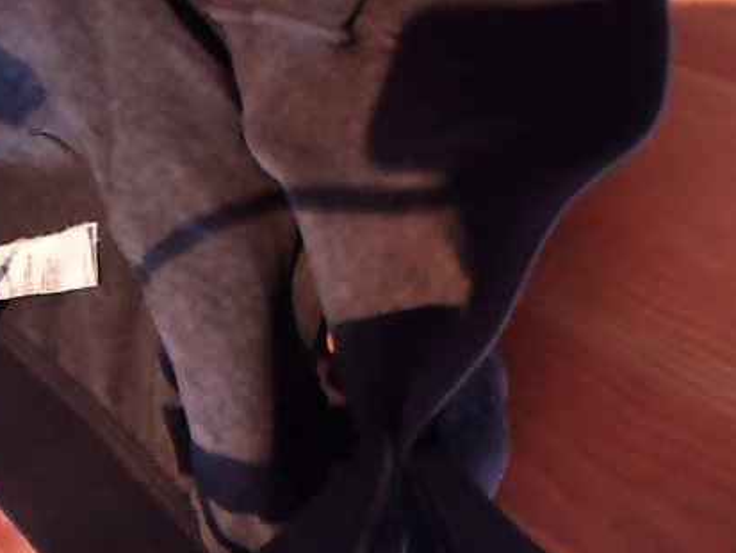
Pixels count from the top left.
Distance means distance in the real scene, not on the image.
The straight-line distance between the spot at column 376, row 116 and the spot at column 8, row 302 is 126mm.
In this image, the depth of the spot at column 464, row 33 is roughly 157mm.
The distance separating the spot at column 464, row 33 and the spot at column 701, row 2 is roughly 44mm.
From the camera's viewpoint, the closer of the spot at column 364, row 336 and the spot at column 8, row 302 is the spot at column 364, row 336.
